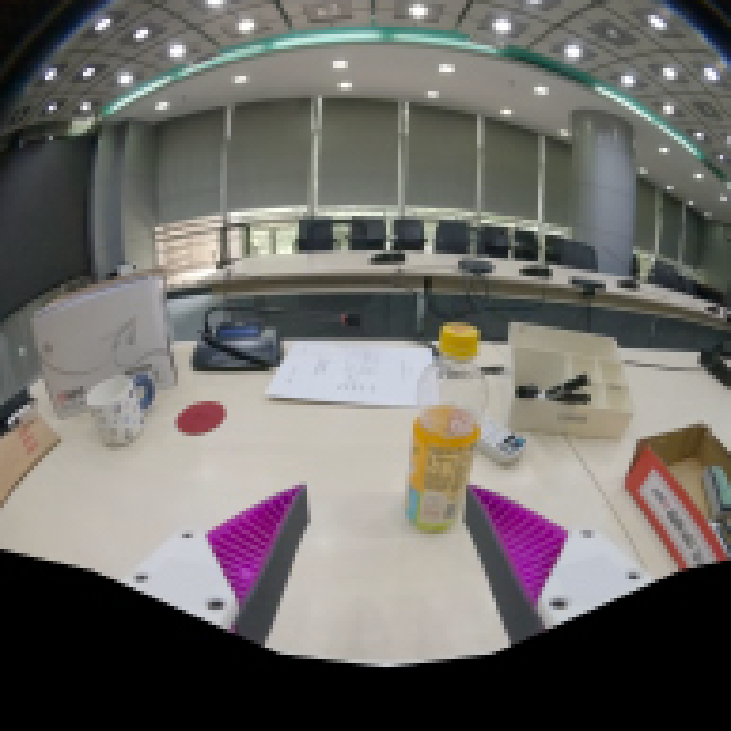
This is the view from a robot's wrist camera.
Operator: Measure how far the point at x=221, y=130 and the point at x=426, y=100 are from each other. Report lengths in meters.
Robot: about 3.230m
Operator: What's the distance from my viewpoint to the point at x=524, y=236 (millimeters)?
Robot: about 5191mm
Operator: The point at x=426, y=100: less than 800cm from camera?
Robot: yes
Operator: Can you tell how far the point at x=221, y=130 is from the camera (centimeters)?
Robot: about 378.1cm
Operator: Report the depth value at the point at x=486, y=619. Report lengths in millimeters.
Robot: about 208mm
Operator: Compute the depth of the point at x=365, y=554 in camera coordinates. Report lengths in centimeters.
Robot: about 28.7cm
